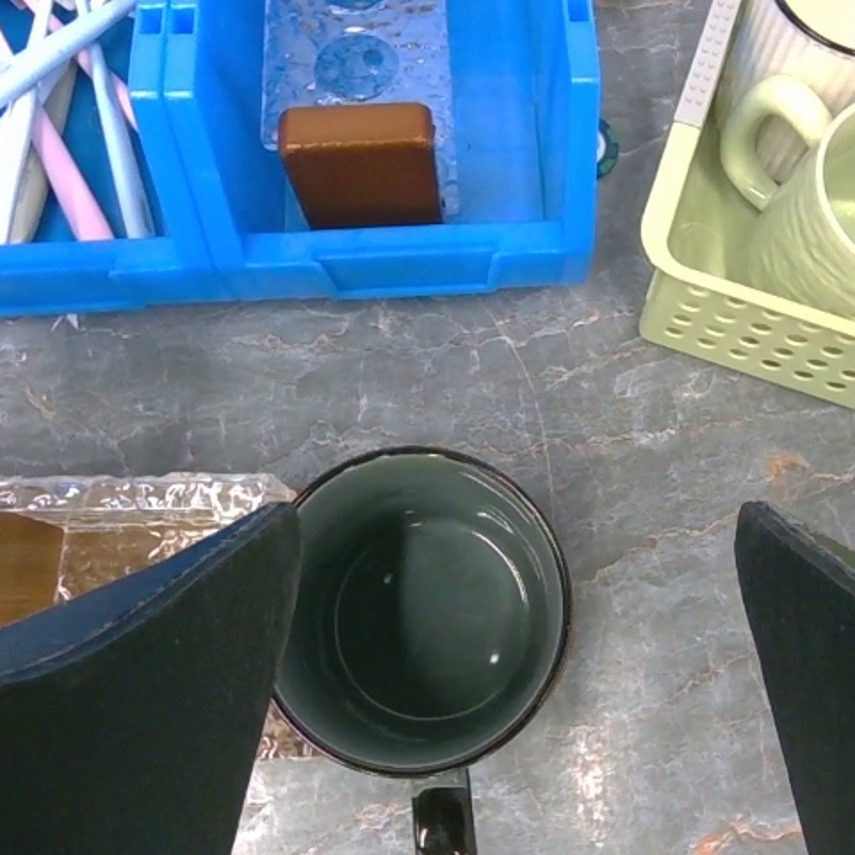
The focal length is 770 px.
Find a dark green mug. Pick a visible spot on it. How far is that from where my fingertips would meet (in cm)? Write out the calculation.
Where the fingertips would meet: at (517, 517), depth: about 15.0 cm
Dark green mug: at (421, 663), depth: about 29.0 cm
Ahead = object depth - fingertip depth = 29.0 - 15.0 = 14.0 cm
Right of the fingertips: about -3.8 cm
Down from the fingertips: about 7.1 cm
Distance = sqrt(ahead^2 + right^2 + down^2) = sqrt(14.0^2 + (-3.8)^2 + 7.1^2) = 16.2 cm
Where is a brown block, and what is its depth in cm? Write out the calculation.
Position in the image: (353, 146)
Edges: (286, 169), (434, 162)
Size in the image = sqrt((434 - 286)^2 + (169 - 162)^2) = 148 px
Actual size: about 5.8 cm
Distance from the camera = focal length * actual size / size in the image = 770 * 5.8 / 148 = 30.2 cm
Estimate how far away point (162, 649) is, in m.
0.09
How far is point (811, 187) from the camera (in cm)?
28.7
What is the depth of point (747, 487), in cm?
34.5
